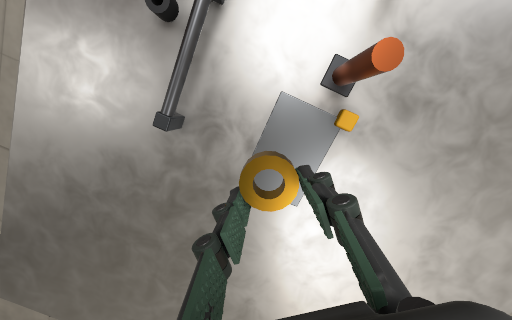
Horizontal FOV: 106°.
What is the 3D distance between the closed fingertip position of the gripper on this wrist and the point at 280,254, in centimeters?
30.1

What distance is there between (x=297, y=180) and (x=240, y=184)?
0.05 meters

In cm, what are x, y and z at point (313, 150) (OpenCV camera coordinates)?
(10.2, -1.7, 34.7)

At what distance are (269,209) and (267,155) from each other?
0.05 meters

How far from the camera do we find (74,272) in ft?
1.50

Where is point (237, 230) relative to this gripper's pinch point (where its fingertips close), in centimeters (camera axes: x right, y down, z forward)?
(-2.8, 1.8, -2.9)

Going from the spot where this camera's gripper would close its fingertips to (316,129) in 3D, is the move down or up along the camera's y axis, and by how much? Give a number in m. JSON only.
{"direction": "up", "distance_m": 0.085}

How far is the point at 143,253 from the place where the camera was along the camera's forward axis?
432mm

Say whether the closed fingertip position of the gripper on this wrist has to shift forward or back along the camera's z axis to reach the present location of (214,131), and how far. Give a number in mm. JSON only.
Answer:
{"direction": "forward", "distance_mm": 190}

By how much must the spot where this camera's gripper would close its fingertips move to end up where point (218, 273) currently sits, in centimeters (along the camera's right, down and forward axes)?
(-3.5, 2.8, -6.3)

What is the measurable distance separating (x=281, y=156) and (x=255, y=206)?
0.164ft

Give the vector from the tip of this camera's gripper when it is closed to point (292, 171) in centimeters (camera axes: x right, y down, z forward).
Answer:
(1.6, -2.3, -0.3)

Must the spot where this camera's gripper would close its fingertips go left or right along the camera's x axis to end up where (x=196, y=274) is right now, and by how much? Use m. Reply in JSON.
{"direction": "left", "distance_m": 0.042}

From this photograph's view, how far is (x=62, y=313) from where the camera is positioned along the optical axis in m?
0.49

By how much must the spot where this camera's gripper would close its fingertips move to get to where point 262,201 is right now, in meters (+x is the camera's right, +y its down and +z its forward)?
(-0.009, 0.004, 0.005)

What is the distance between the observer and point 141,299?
1.526 ft

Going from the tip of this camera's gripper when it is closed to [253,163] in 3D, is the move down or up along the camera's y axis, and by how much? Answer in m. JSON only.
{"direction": "up", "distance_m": 0.029}

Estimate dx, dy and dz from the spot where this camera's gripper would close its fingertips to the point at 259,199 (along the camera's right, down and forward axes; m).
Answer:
(-0.012, 0.003, 0.005)

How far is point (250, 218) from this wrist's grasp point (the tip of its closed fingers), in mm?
247

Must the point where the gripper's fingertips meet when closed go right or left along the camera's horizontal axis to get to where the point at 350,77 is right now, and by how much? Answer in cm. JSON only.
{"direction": "right", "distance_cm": 11.1}
